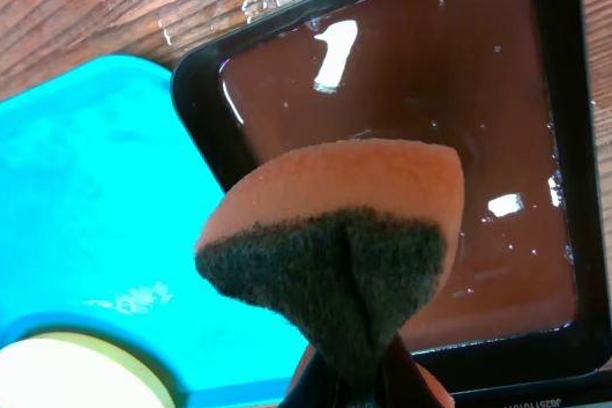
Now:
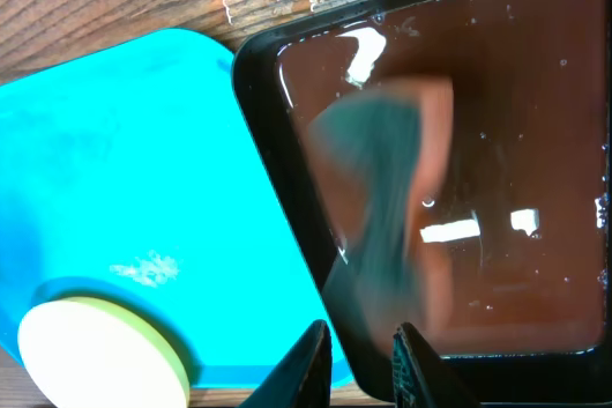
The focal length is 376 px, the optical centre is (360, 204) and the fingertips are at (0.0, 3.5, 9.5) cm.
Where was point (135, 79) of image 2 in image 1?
[80, 109]
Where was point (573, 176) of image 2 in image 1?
[526, 158]
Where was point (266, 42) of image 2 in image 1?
[204, 58]
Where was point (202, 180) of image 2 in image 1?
[163, 205]
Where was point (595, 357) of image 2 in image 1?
[572, 332]
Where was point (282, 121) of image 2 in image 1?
[234, 138]
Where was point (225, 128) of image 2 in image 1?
[178, 149]
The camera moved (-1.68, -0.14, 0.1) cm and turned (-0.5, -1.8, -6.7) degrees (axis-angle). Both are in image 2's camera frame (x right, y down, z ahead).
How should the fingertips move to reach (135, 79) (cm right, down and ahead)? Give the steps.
Same point in image 1: (80, 109)
Lens distortion: small
With the camera's turn undone = (80, 109) rotated by (0.5, 1.8, 6.7) degrees = (110, 77)
Parallax in x = 110 - 135 = -25 px
Pixels from centre = 110 - 360 = -250 px
Depth = (focal length * move right - pixels from centre * move ahead) / parallax = (376 * (-1.68) - (-250) * 0.1) / (-25) = (-631.68 - (-25)) / (-25) = -606.68 / (-25) = 24.3 cm
Right of the camera ≈ -14.7 cm
Down from the camera ≈ -8.2 cm
From the fingertips = (right, down, depth) - fingertips = (-14.7, -8.2, 24.3) - (0.0, 3.5, 9.5) = (-14.7, -11.7, 14.8) cm
If I closed now, would that point be between the fingertips? no
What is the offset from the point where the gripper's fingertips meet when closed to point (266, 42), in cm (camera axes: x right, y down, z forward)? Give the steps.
Same point in image 1: (204, 58)
Lens distortion: small
With the camera's turn undone = (204, 58) rotated by (0.5, 1.8, 6.7) degrees = (235, 40)
Parallax in x = 235 - 266 = -31 px
Pixels from centre = 235 - 360 = -125 px
Depth = (focal length * move right - pixels from centre * move ahead) / parallax = (376 * (-1.68) - (-125) * 0.1) / (-31) = (-631.68 - (-12.5)) / (-31) = -619.18 / (-31) = 20.0 cm
Right of the camera = (x - centre x) * depth / focal length = (266 - 360) * 20.0 / 376 = -5.0 cm
Down from the camera = (y - centre y) * depth / focal length = (42 - 204) * 20.0 / 376 = -8.6 cm
From the fingertips = (right, down, depth) - fingertips = (-5.0, -8.6, 20.0) - (0.0, 3.5, 9.5) = (-5.0, -12.1, 10.5) cm
If I closed now, would that point be between the fingertips? no
